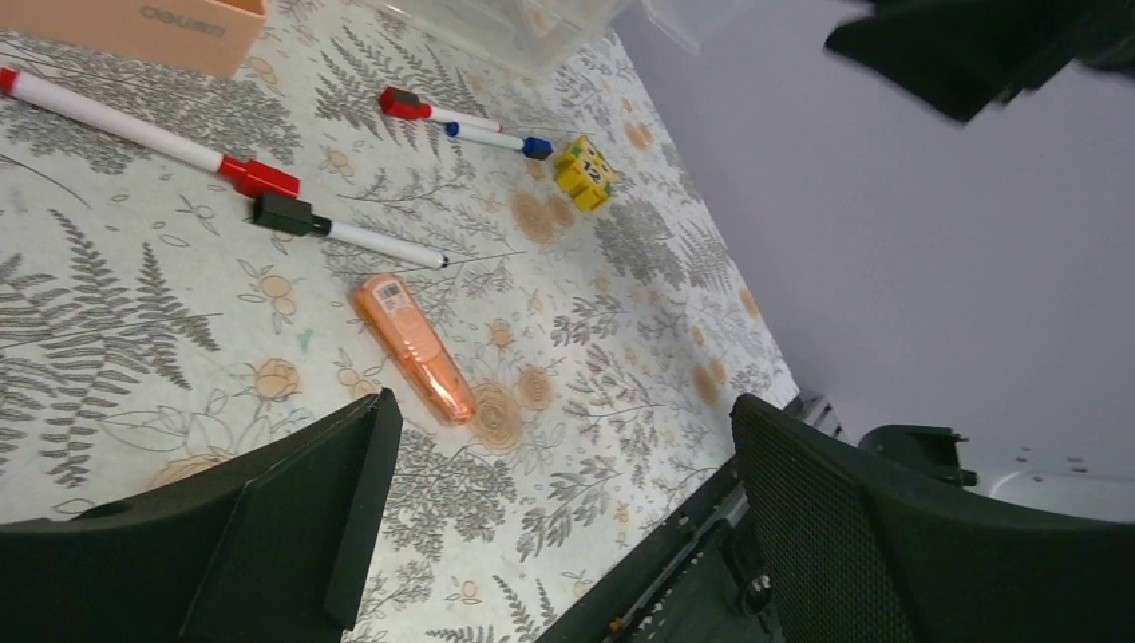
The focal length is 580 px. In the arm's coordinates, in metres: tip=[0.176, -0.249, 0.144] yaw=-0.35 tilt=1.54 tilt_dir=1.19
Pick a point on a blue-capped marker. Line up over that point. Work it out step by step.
Blue-capped marker: pixel (530, 146)
Where the gripper would land: (316, 523)
Gap right in the picture ≈ 0.084 m
Gap up in the picture ≈ 0.314 m
Picture right, in the arm's axes = (cos(yaw), sin(yaw)) = (cos(-0.35), sin(-0.35)) = (0.939, -0.343)
Picture up, in the arm's axes = (-sin(yaw), cos(yaw)) = (0.343, 0.939)
Move = gap right * picture right + gap up * picture up = 0.084 * (0.939, -0.343) + 0.314 * (0.343, 0.939) = (0.187, 0.266) m
Goal = tip + move = (0.176, -0.249) + (0.187, 0.266) = (0.363, 0.017) m
Distance to move = sqrt(0.187^2 + 0.266^2) = 0.325 m
Already lined up (within 0.02 m)? 0.325 >= 0.02, so no
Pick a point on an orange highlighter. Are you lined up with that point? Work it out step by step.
Orange highlighter: pixel (384, 302)
Where the gripper would land: (316, 523)
Gap right in the picture ≈ -0.001 m
Gap up in the picture ≈ 0.103 m
Picture right, in the arm's axes = (cos(yaw), sin(yaw)) = (cos(-0.35), sin(-0.35)) = (0.939, -0.343)
Picture up, in the arm's axes = (-sin(yaw), cos(yaw)) = (0.343, 0.939)
Move = gap right * picture right + gap up * picture up = -0.001 * (0.939, -0.343) + 0.103 * (0.343, 0.939) = (0.034, 0.097) m
Goal = tip + move = (0.176, -0.249) + (0.034, 0.097) = (0.210, -0.152) m
Distance to move = sqrt(0.034^2 + 0.097^2) = 0.103 m
Lined up (within 0.02 m)? 0.103 >= 0.02, so no
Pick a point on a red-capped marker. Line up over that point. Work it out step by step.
Red-capped marker: pixel (257, 180)
Where the gripper would land: (316, 523)
Gap right in the picture ≈ -0.072 m
Gap up in the picture ≈ 0.133 m
Picture right, in the arm's axes = (cos(yaw), sin(yaw)) = (cos(-0.35), sin(-0.35)) = (0.939, -0.343)
Picture up, in the arm's axes = (-sin(yaw), cos(yaw)) = (0.343, 0.939)
Move = gap right * picture right + gap up * picture up = -0.072 * (0.939, -0.343) + 0.133 * (0.343, 0.939) = (-0.022, 0.150) m
Goal = tip + move = (0.176, -0.249) + (-0.022, 0.150) = (0.154, -0.099) m
Distance to move = sqrt((-0.022)^2 + 0.150^2) = 0.152 m
Already lined up (within 0.02 m)? 0.152 >= 0.02, so no
